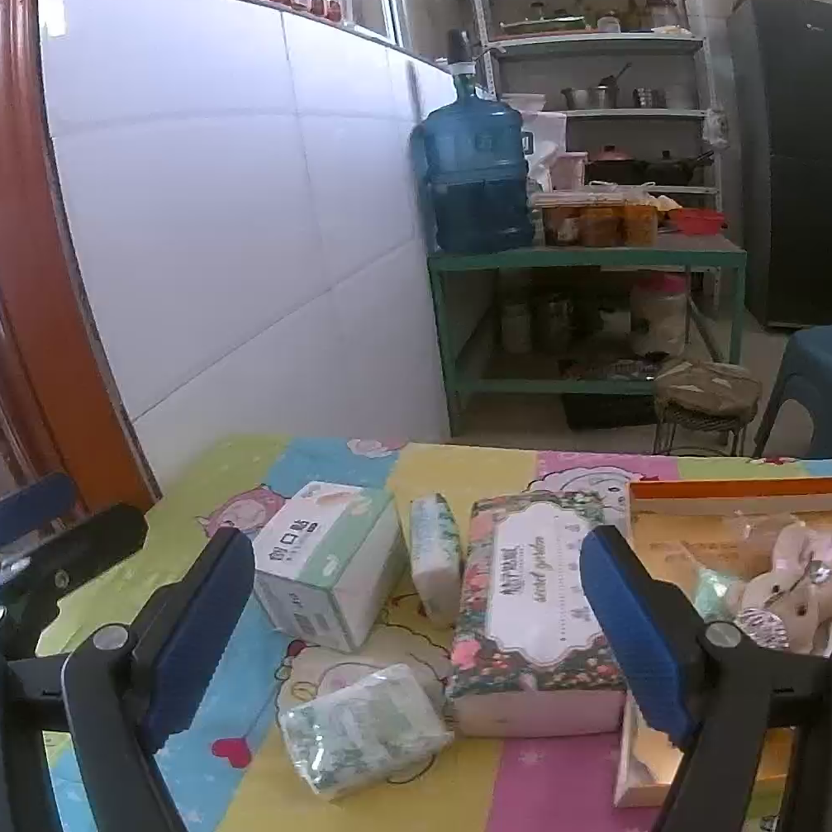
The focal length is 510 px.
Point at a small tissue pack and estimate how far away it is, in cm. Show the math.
Location: (435, 555)
Edge pixels: (410, 564), (461, 557)
Span in pixels = √((461 - 410)² + (564 - 557)²) = 51 px
True span ≈ 3.0 cm
Distance = focal length × true span / span in pixels = 510 × 3.0 / 51 = 30.0 cm
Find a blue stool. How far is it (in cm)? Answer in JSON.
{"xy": [831, 387], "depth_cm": 80.4}
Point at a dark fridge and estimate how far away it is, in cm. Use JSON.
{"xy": [807, 163], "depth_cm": 146.6}
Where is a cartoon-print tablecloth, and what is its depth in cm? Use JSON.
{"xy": [508, 791], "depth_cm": 19.0}
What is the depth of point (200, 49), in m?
0.49
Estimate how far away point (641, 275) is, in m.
1.72
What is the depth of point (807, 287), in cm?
170.6
